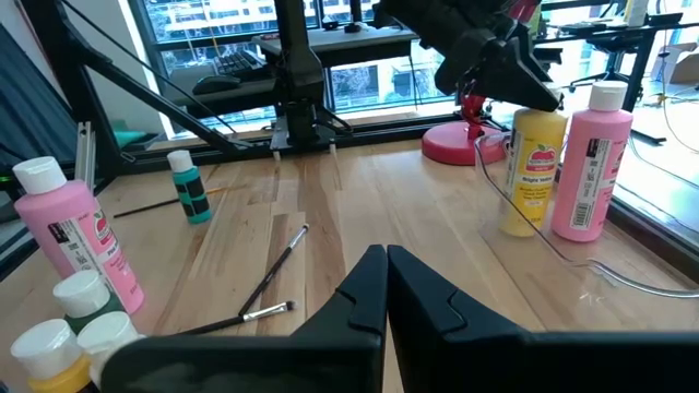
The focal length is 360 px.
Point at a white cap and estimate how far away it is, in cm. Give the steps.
Pixel: (39, 175)
Endpoints: (32, 159), (48, 191)
Size in the image = sqrt((48 - 32)^2 + (191 - 159)^2) = 36 px
True size ≈ 2.8 cm
Depth = focal length * true size / size in the image = 360 * 2.8 / 36 = 28.0 cm
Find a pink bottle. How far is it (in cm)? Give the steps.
Pixel: (59, 211)
Endpoints: (27, 160), (112, 290)
Size in the image = sqrt((112 - 27)^2 + (290 - 160)^2) = 155 px
True size ≈ 13.3 cm
Depth = focal length * true size / size in the image = 360 * 13.3 / 155 = 30.9 cm
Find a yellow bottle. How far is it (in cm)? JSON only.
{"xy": [540, 126], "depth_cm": 33.7}
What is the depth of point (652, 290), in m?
0.319
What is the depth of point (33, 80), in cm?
258.8
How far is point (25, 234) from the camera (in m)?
0.493
